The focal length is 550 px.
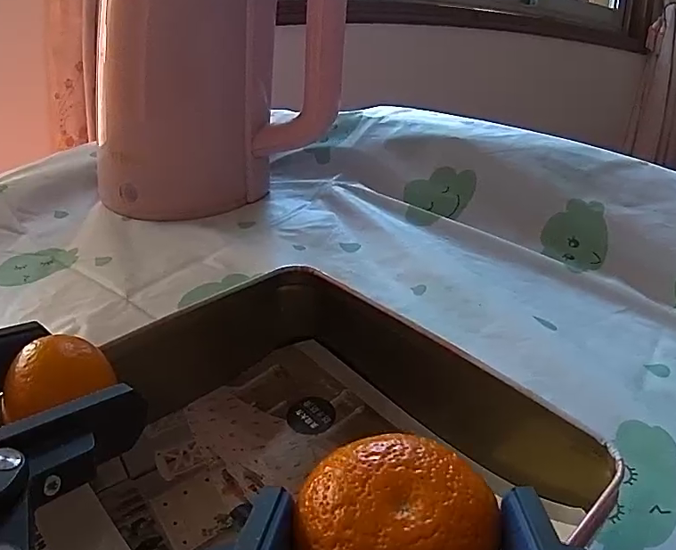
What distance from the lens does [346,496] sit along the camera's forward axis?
0.103 metres

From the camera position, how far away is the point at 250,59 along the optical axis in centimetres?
34.8

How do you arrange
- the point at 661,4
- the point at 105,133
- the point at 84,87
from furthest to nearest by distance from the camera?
the point at 661,4
the point at 84,87
the point at 105,133

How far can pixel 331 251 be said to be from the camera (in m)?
0.328

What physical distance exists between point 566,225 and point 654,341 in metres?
0.102

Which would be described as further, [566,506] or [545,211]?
[545,211]

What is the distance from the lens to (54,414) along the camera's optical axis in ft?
0.358

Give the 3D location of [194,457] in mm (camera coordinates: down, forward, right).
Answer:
(65, 188, -54)

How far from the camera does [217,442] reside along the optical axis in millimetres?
195

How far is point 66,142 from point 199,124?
26.92 inches

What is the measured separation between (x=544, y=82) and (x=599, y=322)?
5.298 feet

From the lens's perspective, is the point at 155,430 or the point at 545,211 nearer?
the point at 155,430

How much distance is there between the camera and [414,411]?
20.1 cm

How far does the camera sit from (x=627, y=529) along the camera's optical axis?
0.155 metres

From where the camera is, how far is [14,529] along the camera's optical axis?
79 mm

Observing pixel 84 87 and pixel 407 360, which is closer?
pixel 407 360

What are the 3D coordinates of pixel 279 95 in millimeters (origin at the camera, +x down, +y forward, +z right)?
(-403, 1180, -136)

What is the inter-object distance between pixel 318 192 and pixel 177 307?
15.7 cm

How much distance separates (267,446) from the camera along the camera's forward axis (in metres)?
0.194

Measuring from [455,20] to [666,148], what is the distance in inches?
48.03

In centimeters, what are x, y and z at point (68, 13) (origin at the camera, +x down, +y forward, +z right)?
(-46.7, 79.1, -47.2)

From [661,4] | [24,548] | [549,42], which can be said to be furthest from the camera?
[661,4]

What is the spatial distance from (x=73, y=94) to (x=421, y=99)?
0.892 metres
